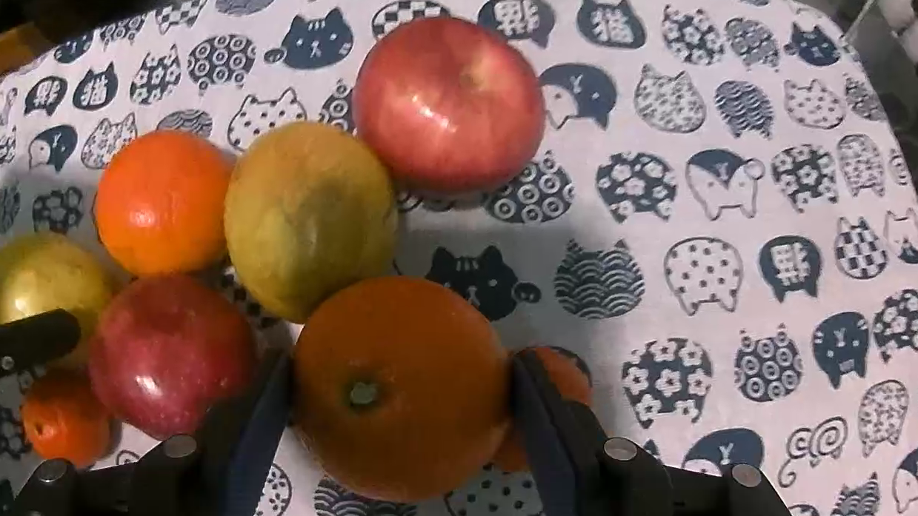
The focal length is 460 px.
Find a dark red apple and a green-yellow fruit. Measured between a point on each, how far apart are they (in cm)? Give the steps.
Dark red apple: pixel (172, 352), depth ≈ 12.7 cm
Green-yellow fruit: pixel (309, 229), depth ≈ 13.6 cm
Difference across the image ≈ 5.7 cm
Depth difference = 13.6 - 12.7 = 0.9 cm
Total distance = √(difference across the image² + depth difference²) = √(5.7² + 0.9²) = 5.8 cm
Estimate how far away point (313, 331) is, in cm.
10.8
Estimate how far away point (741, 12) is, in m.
0.189
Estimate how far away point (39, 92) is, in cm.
23.4
